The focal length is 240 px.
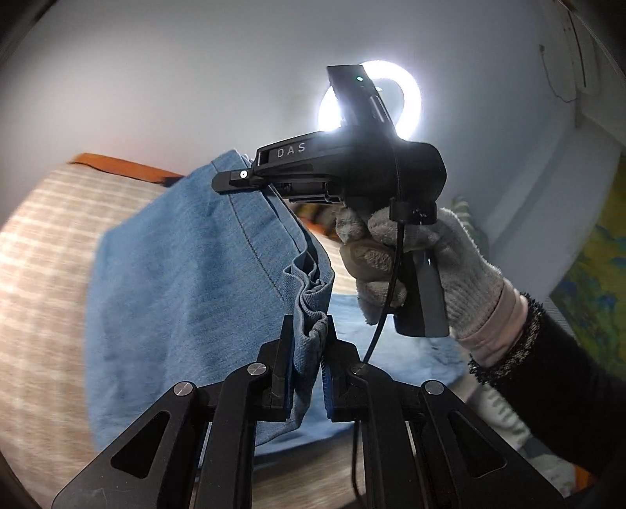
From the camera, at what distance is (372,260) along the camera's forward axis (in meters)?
0.159

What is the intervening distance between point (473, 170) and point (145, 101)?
110.6 centimetres

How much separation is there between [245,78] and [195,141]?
6.25 inches

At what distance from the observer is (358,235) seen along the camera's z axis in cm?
16.1

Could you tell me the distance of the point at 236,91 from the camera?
0.366 meters

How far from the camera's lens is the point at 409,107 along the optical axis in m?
0.471

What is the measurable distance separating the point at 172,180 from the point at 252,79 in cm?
24.9

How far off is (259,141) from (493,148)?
0.965m

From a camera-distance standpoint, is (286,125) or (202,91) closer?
(202,91)

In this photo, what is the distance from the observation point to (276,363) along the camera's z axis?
3.24 inches

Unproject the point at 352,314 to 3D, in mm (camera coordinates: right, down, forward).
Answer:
(77, 99, 429)

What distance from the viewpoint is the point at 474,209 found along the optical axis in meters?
0.981

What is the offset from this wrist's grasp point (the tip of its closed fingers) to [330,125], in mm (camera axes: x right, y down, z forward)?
(38, -294, 286)

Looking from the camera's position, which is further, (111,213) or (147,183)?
(147,183)

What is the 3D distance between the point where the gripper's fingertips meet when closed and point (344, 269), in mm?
434

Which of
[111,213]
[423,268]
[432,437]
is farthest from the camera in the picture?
[111,213]

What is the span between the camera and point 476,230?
96.7 centimetres

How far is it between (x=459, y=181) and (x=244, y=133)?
826mm

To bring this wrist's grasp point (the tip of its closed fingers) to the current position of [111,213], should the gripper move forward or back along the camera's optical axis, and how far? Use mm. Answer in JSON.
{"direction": "forward", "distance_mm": 118}

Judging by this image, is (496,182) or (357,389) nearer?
(357,389)

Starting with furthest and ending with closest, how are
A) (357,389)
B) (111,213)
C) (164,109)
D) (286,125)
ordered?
(286,125), (164,109), (111,213), (357,389)

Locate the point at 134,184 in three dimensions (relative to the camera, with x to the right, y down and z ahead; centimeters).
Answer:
(-30.3, -13.0, 32.1)

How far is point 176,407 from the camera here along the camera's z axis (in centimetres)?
5.6

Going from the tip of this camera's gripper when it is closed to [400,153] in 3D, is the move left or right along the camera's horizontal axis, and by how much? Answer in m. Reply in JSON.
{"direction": "right", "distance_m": 0.051}

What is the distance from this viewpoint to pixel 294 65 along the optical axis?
362 millimetres

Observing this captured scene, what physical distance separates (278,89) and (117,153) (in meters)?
0.353

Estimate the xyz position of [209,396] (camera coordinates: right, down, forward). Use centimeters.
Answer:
(-3.4, 4.6, 6.7)
